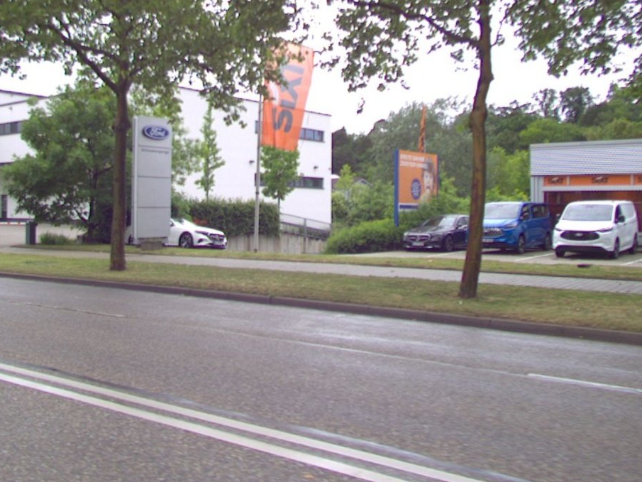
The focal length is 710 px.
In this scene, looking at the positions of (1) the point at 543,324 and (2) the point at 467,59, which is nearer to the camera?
(1) the point at 543,324

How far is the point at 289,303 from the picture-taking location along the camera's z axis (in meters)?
12.7

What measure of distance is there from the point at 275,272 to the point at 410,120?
65.1 meters

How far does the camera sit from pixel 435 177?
33.0 meters

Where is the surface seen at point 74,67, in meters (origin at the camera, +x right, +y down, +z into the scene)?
(-6.95, -4.75, 19.12)

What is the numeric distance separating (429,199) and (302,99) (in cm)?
1099

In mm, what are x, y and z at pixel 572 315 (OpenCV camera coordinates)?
(3662, 1051, 11019)

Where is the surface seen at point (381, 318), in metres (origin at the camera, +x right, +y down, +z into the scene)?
(0.95, 1.20, 11.70)

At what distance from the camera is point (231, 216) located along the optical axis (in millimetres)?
35389

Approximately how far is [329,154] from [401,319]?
50105 mm

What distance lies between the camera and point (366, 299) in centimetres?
1256

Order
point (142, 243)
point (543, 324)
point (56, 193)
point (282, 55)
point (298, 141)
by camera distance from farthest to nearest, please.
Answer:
1. point (56, 193)
2. point (142, 243)
3. point (298, 141)
4. point (282, 55)
5. point (543, 324)

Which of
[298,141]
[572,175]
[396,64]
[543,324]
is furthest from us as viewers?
[572,175]

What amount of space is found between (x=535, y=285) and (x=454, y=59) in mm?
5349

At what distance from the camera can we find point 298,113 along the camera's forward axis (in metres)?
22.3

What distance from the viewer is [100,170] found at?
26.7 meters

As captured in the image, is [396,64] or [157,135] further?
[157,135]

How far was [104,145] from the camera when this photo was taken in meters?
26.6

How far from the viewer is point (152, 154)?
24.9 meters

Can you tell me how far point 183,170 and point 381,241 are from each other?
33.3ft

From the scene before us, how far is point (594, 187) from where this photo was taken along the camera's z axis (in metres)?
30.9

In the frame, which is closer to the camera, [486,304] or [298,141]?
[486,304]

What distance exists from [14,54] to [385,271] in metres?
9.83
